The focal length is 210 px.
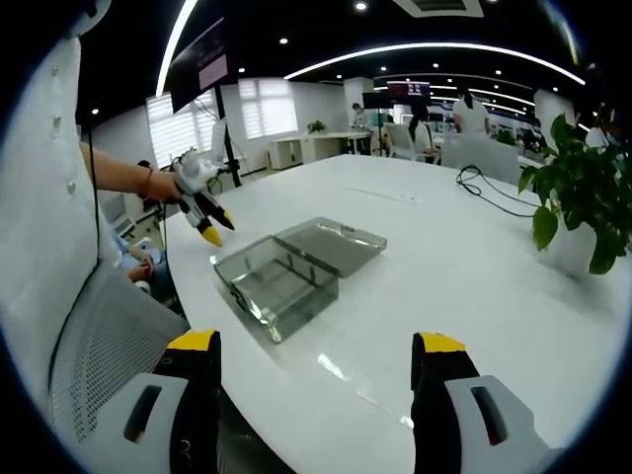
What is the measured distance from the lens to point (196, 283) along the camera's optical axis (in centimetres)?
33.3

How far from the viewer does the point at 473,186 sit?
2.002ft

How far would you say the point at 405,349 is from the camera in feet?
0.636

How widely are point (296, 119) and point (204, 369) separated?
626.8 centimetres

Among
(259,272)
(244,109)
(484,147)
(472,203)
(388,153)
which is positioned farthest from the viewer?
(244,109)

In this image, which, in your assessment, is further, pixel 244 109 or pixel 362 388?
pixel 244 109

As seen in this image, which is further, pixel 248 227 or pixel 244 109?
pixel 244 109

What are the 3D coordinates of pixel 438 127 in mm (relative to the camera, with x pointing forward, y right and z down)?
(5032, 3844, -3590)

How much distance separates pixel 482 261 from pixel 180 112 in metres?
5.513

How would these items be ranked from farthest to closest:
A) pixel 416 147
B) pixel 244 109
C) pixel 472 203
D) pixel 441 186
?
pixel 244 109
pixel 416 147
pixel 441 186
pixel 472 203

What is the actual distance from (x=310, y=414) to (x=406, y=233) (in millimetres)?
357

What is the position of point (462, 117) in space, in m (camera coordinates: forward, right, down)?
(1.447, 1.480, -1.269)

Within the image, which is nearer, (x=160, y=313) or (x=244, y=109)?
(x=160, y=313)

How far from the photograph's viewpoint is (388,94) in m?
2.140

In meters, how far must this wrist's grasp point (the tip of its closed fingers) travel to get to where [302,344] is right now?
0.112

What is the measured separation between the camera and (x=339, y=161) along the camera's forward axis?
1110mm

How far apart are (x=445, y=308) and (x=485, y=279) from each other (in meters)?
0.104

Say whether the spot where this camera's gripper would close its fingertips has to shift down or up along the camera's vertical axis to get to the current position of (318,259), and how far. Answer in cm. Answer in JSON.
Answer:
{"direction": "up", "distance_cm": 3.8}

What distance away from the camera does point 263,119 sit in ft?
15.298

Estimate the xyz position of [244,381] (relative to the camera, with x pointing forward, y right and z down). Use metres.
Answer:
(0.180, -0.078, 0.151)

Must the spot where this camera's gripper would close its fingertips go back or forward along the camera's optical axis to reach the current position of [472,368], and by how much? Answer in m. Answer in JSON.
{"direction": "back", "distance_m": 0.048}

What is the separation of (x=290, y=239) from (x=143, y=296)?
261 mm

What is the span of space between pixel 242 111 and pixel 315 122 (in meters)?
1.959

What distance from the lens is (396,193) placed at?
596mm

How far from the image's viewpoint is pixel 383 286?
0.283 metres

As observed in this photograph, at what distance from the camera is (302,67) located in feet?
13.243

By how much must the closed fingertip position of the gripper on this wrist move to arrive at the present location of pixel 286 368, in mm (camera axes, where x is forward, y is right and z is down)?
(69, -36, 74)
